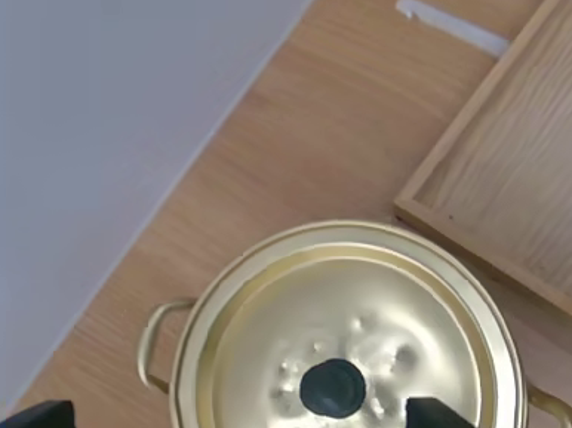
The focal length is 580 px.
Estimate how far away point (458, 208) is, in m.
0.351
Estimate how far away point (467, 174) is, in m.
0.354
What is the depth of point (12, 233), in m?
0.326
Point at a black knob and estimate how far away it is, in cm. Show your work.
Pixel: (334, 388)
Opposite edges: (300, 388), (365, 388)
Apparent span = 365 - 300 = 65 px
Real span ~ 2.9 cm
Depth = focal length * real span / apparent span = 580 * 2.9 / 65 = 25.9 cm
